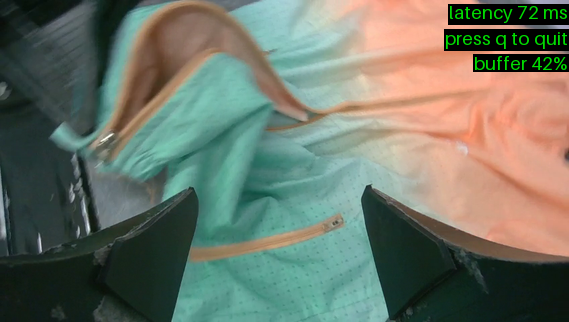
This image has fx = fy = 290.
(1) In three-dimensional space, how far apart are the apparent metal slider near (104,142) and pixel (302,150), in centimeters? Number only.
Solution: 17.3
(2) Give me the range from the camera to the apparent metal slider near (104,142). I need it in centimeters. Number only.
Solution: 18.4
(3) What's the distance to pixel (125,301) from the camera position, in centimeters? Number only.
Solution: 8.1
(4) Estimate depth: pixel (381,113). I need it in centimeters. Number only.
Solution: 33.4
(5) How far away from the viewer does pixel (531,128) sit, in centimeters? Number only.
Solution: 35.3
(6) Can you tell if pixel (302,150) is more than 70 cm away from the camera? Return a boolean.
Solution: False
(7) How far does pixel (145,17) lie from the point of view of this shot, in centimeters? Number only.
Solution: 18.0
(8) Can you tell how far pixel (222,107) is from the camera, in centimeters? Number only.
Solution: 20.2
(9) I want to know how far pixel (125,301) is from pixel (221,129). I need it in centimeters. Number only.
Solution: 13.9
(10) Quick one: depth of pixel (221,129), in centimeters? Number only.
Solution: 20.5
